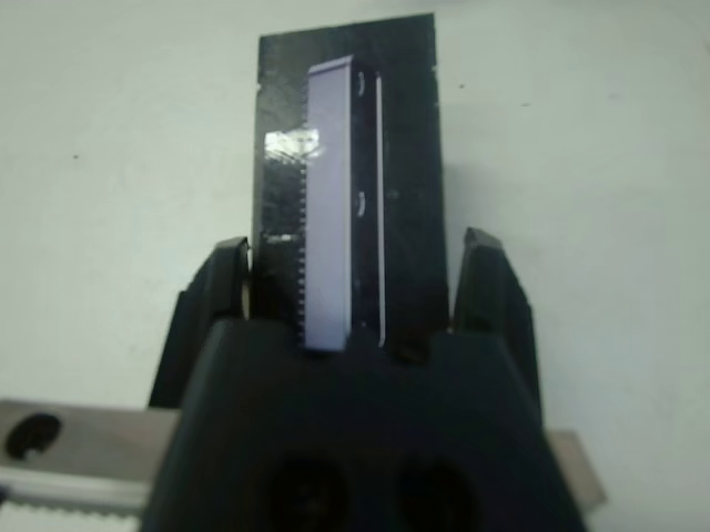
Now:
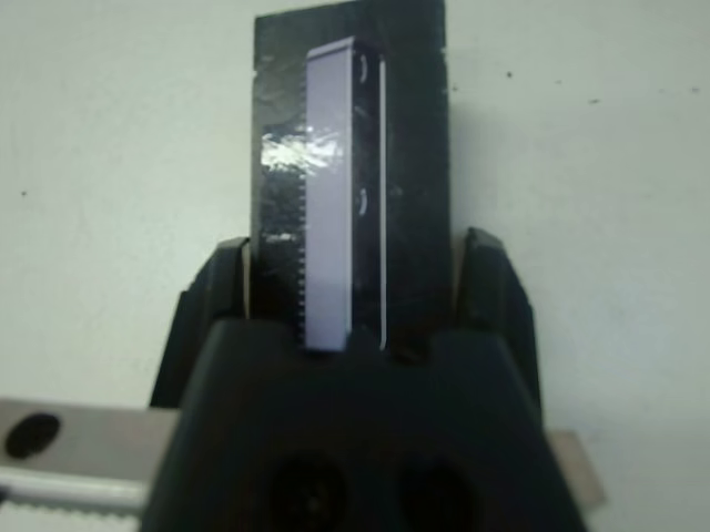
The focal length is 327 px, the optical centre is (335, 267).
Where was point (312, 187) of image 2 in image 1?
moved
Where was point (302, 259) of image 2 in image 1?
moved
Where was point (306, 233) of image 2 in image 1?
moved
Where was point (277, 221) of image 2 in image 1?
moved
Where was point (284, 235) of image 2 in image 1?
moved
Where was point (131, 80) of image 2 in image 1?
[199, 78]
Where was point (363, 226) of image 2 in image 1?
moved
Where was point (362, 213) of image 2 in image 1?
moved
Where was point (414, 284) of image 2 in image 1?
moved
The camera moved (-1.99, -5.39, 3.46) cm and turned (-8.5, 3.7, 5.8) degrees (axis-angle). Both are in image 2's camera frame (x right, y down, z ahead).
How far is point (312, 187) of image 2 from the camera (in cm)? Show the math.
Match in image 1: it moved, so can't triangulate
Estimated depth ~ 9.1 cm
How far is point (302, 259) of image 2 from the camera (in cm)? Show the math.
Match in image 1: it moved, so can't triangulate
Estimated depth ~ 8.9 cm
